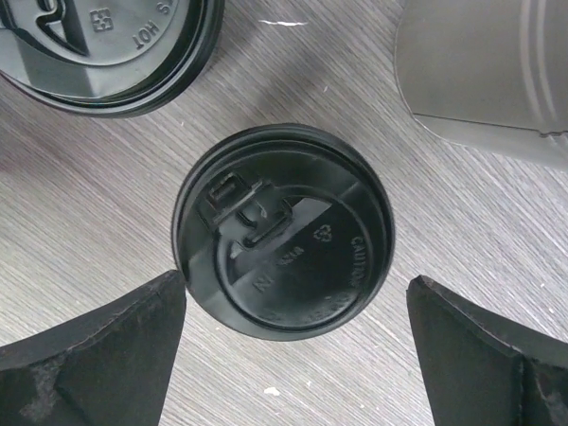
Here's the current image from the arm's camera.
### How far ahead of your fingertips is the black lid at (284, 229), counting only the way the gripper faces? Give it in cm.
1.5 centimetres

